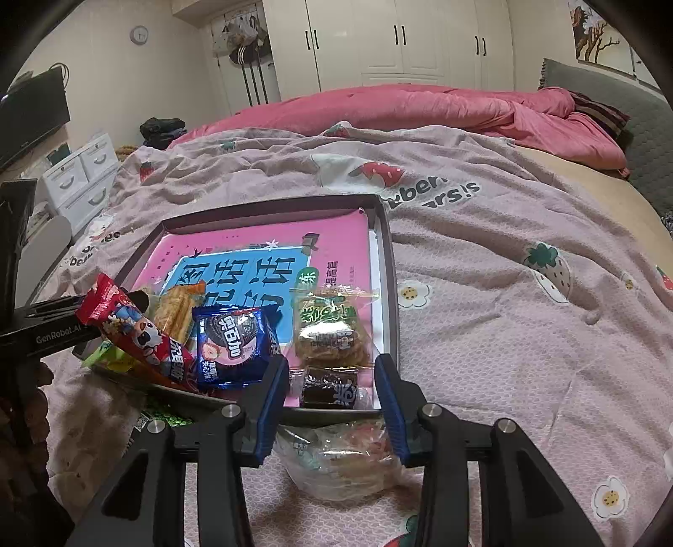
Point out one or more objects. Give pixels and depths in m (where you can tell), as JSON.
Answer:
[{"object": "red stick pack", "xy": [134, 332], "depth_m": 0.121}, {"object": "dark brown wrapped bar", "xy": [332, 389], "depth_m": 0.127}, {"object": "blue cream-cookie pack", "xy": [234, 344], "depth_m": 0.158}, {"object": "clear green-labelled cookie pack", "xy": [330, 332]}]

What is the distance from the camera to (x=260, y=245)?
10.65 inches

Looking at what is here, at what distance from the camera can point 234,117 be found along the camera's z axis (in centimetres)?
71.5

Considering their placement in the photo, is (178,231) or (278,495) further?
(178,231)

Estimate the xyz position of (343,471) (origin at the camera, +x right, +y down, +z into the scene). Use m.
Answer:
(0.004, 0.077, 0.094)

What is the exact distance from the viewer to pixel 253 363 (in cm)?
14.9

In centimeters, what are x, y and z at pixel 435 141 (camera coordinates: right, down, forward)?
(19.9, -29.8, 41.0)

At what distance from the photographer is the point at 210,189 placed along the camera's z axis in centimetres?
40.6

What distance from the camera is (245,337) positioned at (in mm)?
162

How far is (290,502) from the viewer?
110mm

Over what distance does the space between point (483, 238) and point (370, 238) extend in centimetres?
11.5

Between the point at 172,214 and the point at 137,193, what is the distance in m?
0.265

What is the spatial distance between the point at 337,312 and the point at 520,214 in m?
0.234

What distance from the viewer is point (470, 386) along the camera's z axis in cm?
13.4

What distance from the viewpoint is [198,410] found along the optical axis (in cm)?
14.8

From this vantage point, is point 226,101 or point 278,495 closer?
point 278,495

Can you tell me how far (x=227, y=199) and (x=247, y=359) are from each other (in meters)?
0.303

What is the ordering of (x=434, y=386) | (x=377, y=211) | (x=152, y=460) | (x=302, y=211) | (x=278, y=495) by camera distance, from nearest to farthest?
(x=152, y=460)
(x=278, y=495)
(x=434, y=386)
(x=377, y=211)
(x=302, y=211)
